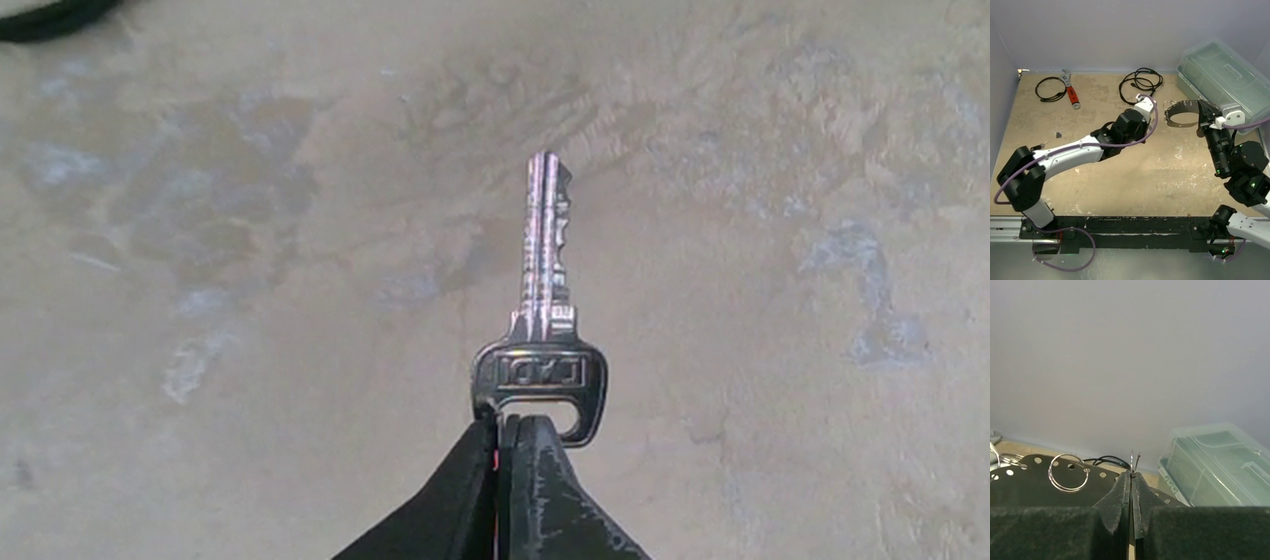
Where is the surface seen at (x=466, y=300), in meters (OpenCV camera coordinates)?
(-0.009, 0.007, 0.306)

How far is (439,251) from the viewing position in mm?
311

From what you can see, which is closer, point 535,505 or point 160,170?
point 535,505

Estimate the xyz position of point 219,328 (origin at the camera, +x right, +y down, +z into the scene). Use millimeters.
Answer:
(-95, 17, 304)

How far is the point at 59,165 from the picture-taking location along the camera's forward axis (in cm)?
31.9

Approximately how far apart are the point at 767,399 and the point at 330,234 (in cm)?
16.6

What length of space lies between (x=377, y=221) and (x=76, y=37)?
0.439ft

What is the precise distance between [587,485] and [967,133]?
0.201 m

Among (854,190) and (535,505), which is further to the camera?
(854,190)

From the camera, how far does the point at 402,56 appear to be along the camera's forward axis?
0.329 meters

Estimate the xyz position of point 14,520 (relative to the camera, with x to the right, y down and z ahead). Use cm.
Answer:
(-15.6, 7.8, 28.9)

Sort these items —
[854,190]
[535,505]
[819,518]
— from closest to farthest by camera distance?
[535,505]
[819,518]
[854,190]

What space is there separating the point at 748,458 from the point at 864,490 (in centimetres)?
4.2

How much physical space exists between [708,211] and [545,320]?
0.556ft

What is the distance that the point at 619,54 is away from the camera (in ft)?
1.081

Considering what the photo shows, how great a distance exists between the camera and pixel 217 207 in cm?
31.5

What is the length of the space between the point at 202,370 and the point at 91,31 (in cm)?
13.8

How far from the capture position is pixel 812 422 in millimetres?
295

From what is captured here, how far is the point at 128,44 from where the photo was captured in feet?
1.084

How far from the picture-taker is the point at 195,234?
0.312 metres

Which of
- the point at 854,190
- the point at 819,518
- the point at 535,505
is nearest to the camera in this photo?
the point at 535,505

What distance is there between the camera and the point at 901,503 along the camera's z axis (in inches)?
11.36

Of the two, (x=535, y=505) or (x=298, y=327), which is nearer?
(x=535, y=505)
